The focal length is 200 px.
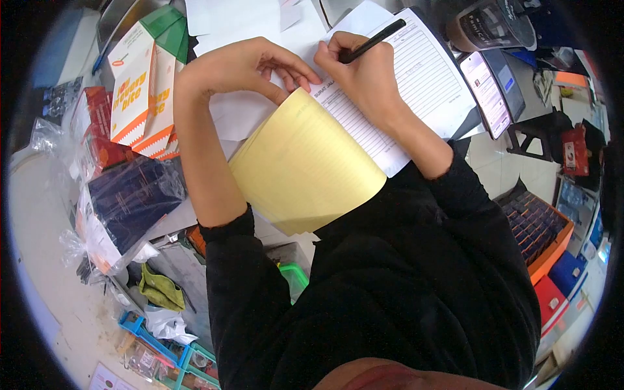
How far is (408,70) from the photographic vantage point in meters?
0.199

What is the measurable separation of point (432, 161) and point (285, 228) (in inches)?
9.67

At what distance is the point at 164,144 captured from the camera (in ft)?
0.646

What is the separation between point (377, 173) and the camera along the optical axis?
24.1cm

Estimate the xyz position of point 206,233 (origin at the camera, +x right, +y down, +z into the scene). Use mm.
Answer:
(-160, 60, 260)

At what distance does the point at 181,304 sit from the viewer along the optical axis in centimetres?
47.6

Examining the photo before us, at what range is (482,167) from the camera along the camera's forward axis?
0.991 metres

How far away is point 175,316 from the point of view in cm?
52.2

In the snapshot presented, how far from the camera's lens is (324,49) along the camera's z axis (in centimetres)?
17.9

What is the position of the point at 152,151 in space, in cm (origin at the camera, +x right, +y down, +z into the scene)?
(-22.3, -5.7, 20.1)

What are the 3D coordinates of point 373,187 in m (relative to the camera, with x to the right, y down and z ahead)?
(0.073, -0.007, 0.242)

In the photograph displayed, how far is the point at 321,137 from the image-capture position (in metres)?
0.219

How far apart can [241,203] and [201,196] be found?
7.0 centimetres

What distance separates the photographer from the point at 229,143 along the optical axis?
268 mm
